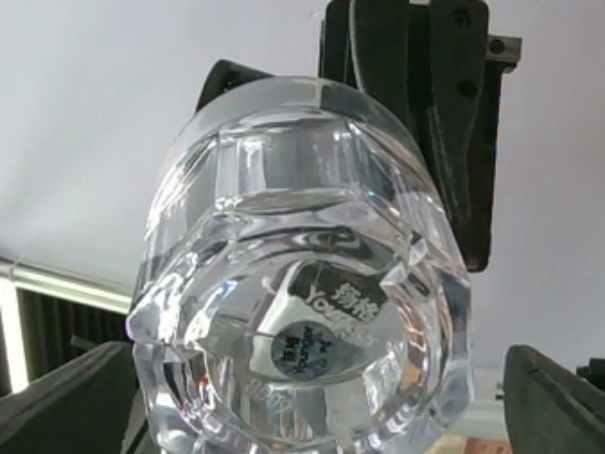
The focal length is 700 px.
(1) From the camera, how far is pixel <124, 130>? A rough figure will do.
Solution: 0.87m
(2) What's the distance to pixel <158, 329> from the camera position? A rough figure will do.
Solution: 0.14m
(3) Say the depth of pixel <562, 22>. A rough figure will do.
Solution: 0.70m
